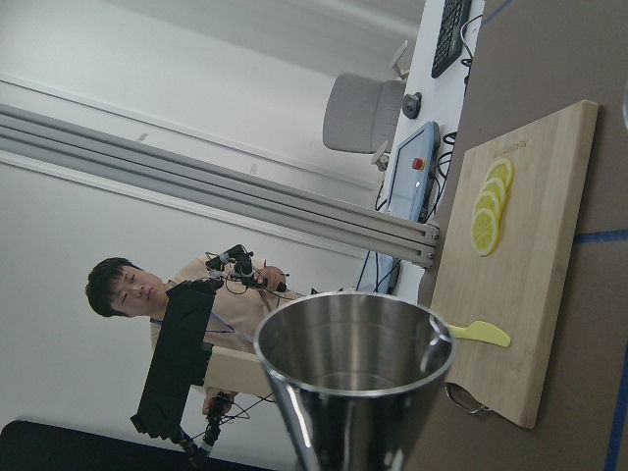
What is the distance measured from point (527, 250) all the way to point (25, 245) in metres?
2.586

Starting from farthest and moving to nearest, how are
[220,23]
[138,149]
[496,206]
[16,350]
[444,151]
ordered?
[220,23], [16,350], [444,151], [138,149], [496,206]

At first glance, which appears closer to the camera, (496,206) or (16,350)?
(496,206)

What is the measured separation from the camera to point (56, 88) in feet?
8.133

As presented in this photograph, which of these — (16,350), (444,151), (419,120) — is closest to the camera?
(444,151)

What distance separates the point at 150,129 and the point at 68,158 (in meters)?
2.074

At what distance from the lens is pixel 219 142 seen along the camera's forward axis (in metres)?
2.635

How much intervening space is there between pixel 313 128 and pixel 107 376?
180.8 centimetres

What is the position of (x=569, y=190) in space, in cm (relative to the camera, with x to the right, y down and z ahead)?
(25.1, -4.7, 44.9)

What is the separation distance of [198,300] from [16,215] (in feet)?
5.589

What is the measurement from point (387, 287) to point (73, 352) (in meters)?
1.966

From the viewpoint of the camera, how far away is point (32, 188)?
7.946 feet

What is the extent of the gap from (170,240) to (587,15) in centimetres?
233.6

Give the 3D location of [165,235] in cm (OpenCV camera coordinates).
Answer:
(-83.1, -1.7, 254.5)

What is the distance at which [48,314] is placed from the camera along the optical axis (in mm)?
2382

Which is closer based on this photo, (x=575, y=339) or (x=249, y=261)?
(x=575, y=339)

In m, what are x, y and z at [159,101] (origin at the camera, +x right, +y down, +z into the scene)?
(-0.879, -0.775, 2.589)

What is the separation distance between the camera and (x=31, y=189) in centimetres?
242.0

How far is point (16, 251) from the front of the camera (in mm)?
2380

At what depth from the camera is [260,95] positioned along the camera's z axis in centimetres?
272.0

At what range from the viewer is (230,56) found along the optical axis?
106.53 inches

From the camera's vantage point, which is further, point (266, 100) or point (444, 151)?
point (266, 100)

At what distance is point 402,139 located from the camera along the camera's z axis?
1.396m
